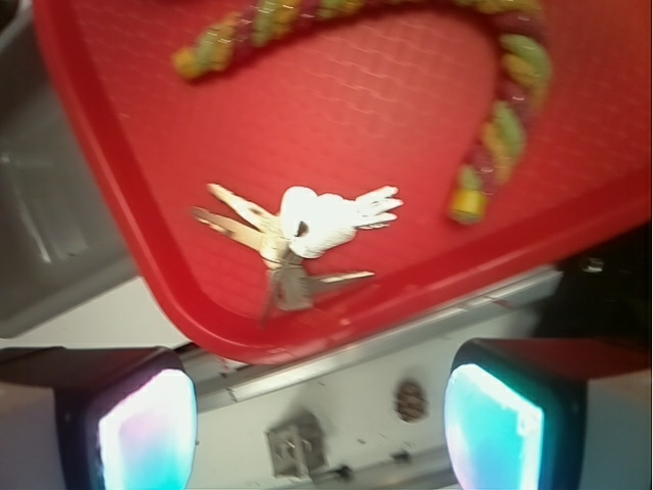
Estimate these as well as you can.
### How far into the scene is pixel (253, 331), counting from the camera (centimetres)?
17.7 cm

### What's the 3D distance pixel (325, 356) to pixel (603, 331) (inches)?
5.2 in

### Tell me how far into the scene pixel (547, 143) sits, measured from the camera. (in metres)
0.148 m

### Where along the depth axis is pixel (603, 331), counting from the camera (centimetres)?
14.2 cm

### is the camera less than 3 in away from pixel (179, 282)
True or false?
false

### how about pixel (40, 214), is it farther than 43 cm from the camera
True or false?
false

